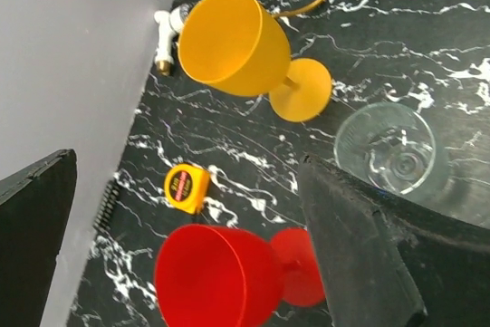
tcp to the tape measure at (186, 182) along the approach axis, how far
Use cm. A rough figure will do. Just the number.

17

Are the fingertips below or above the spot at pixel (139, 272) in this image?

Above

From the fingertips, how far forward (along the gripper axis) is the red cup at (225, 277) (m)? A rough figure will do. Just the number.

0.02

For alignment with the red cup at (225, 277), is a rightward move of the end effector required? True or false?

True

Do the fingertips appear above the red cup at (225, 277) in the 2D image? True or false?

True

